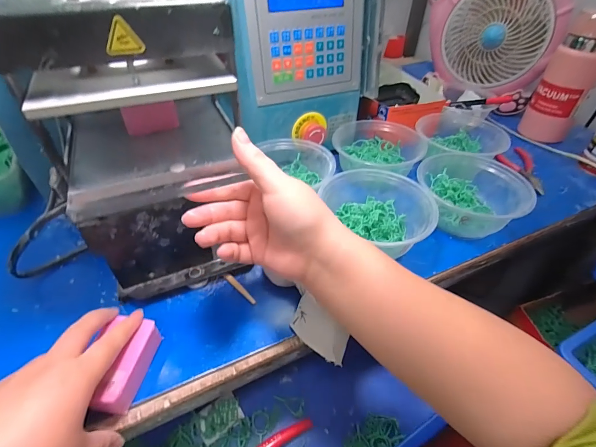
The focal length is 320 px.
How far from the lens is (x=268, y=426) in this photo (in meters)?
0.384

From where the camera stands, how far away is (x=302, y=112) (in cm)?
47.7

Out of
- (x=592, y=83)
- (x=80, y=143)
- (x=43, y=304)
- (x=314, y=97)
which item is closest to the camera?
(x=80, y=143)

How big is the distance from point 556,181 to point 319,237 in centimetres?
49.0

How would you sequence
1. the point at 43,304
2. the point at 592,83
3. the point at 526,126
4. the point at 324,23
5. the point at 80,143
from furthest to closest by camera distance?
the point at 526,126 > the point at 592,83 > the point at 324,23 > the point at 43,304 > the point at 80,143

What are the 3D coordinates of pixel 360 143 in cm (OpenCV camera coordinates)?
(10.0, -12.7, 51.3)

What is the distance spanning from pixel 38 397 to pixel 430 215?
1.229 ft

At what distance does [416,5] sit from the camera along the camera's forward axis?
35.05 inches

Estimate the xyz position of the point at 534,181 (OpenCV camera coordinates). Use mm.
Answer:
(363, -64, 492)

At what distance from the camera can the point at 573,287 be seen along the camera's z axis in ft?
2.296

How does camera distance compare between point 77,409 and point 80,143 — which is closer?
point 77,409

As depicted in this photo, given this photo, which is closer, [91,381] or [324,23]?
[91,381]

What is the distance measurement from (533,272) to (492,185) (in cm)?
51.1

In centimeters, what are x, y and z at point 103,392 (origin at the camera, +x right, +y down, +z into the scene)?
(-15.2, 13.2, 25.2)

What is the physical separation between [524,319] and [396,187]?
351 mm

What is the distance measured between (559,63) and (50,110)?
0.708m

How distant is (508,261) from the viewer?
87.1cm

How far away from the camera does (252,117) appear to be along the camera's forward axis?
44.9 centimetres

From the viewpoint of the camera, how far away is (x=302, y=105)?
46.8cm

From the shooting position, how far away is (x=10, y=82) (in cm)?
19.3

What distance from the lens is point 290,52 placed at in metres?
0.421

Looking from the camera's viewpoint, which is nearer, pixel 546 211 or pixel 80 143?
pixel 80 143

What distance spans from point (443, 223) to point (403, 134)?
163 millimetres
